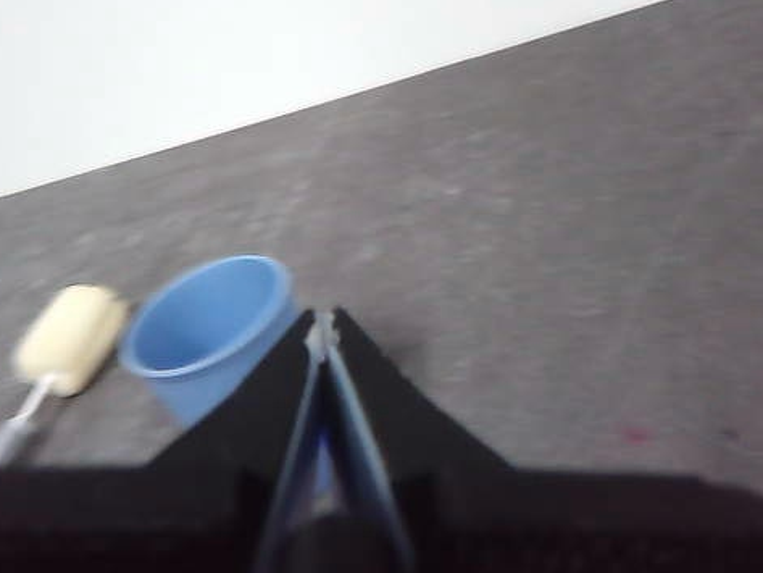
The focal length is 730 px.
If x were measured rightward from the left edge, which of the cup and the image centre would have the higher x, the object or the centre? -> the centre
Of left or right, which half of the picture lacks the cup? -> right
